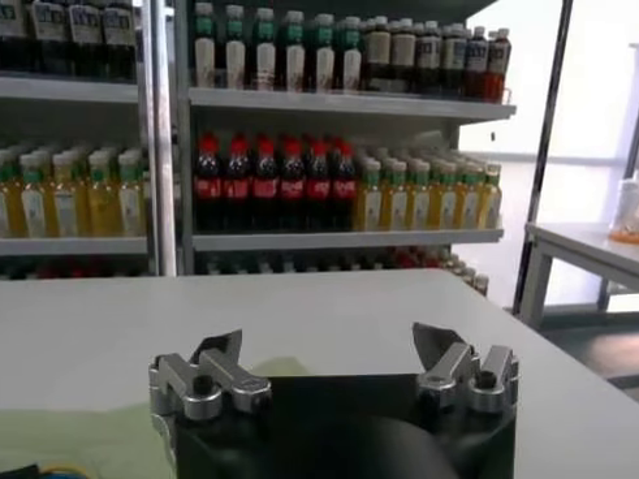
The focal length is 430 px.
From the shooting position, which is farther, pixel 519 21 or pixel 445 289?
pixel 519 21

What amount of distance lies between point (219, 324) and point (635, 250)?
0.869 m

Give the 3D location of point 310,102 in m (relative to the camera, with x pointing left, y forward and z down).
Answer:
(0.023, 1.076, -0.346)

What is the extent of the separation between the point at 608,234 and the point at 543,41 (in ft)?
3.544

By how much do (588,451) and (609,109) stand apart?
2.193 meters

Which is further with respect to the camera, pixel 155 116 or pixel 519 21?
pixel 519 21

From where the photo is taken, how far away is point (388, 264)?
1364 mm

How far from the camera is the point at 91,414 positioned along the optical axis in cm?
33.6

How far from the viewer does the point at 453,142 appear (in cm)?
156.5

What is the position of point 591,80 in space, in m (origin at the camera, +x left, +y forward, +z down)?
(-1.248, 1.941, -0.731)

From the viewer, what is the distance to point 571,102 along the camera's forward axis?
6.399 feet

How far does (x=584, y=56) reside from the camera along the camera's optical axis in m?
1.900

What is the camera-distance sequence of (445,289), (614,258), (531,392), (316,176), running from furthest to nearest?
1. (316,176)
2. (614,258)
3. (445,289)
4. (531,392)

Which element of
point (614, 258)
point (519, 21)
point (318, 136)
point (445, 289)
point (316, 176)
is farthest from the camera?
point (519, 21)

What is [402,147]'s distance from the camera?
1503 mm

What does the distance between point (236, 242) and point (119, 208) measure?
11.81 inches

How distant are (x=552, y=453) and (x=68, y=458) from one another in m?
0.351

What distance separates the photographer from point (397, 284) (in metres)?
0.642

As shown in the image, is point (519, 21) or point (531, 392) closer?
point (531, 392)

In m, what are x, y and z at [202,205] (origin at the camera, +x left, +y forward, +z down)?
(0.300, 1.091, -0.088)

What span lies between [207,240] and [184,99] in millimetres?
341

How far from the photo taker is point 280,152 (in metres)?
1.148

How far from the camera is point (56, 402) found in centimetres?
35.0
